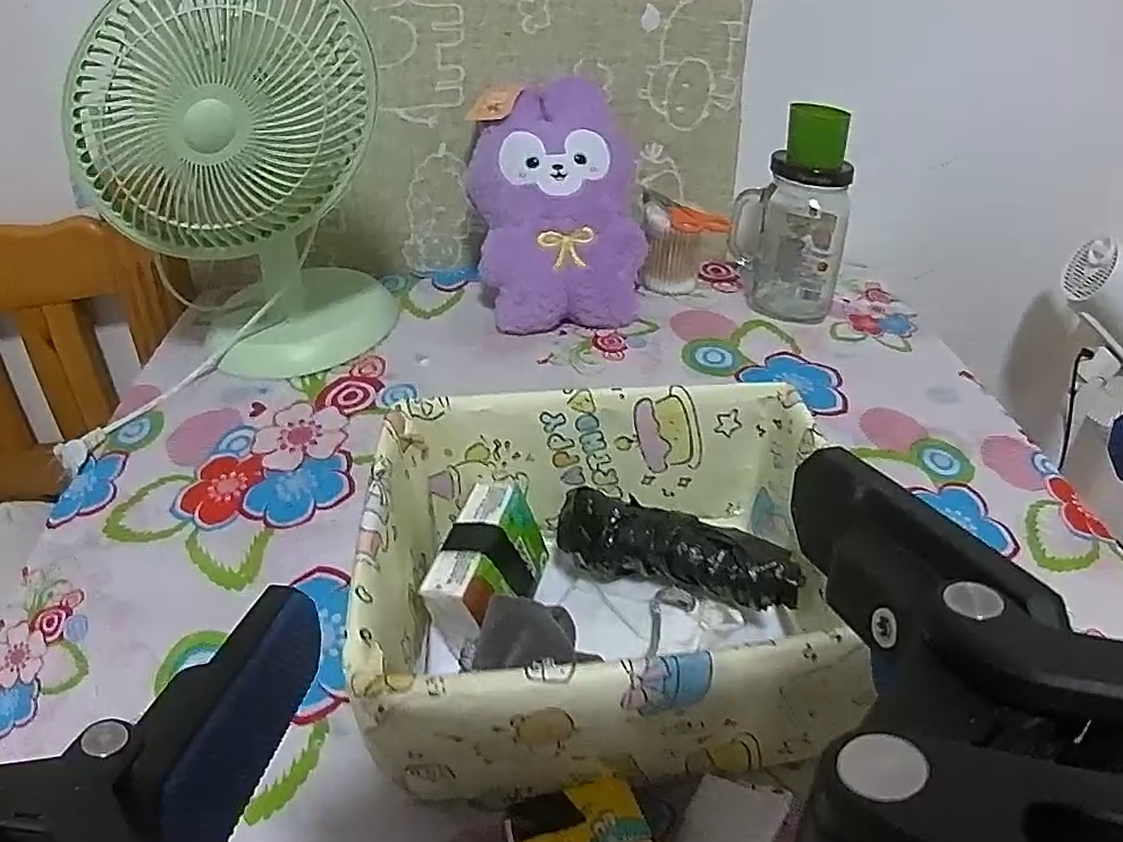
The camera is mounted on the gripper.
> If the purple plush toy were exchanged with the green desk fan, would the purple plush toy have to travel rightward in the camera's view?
no
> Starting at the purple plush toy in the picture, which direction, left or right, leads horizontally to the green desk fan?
left
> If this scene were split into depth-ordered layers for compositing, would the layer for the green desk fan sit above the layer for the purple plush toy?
yes
